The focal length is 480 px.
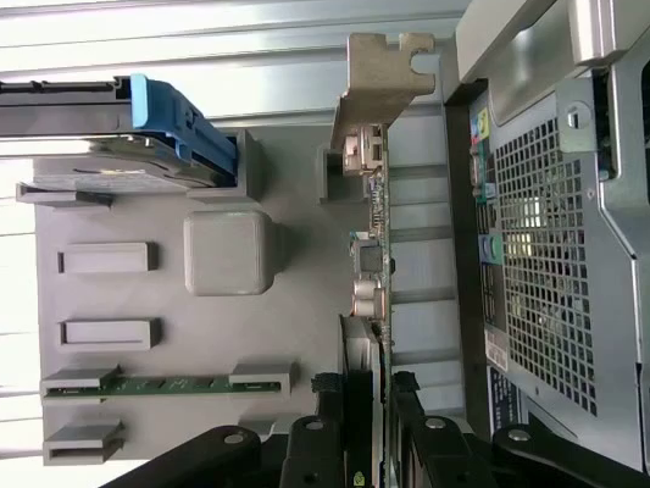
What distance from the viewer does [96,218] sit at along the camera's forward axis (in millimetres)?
306

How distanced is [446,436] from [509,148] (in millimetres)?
172

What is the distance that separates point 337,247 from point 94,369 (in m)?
0.169

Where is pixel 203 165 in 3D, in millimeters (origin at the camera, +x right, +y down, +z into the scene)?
(-54, -35, 217)

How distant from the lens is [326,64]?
30.7 cm

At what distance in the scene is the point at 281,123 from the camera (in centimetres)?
30.9

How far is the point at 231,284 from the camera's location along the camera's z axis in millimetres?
164

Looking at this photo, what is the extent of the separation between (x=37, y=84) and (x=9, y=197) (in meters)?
0.199

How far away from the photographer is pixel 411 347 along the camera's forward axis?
1.010 ft

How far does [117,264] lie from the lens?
0.296 meters

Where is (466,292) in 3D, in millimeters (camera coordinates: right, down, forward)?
(86, 29, 288)

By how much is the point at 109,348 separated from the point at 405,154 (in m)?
0.219

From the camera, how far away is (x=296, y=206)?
30.4 cm

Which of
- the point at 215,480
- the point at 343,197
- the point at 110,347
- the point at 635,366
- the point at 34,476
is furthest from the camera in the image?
the point at 34,476

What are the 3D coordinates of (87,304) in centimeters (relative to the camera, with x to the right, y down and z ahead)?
(-14.9, 3.8, 30.7)

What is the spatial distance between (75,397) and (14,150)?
0.175m

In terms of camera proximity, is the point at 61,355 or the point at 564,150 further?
the point at 61,355

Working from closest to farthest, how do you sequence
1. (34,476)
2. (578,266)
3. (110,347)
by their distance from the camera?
1. (578,266)
2. (110,347)
3. (34,476)

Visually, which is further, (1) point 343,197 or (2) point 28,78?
(2) point 28,78

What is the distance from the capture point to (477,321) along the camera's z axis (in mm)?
288

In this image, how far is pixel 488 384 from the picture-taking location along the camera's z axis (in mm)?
288

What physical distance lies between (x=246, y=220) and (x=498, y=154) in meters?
0.149

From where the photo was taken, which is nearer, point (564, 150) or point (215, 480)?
point (215, 480)
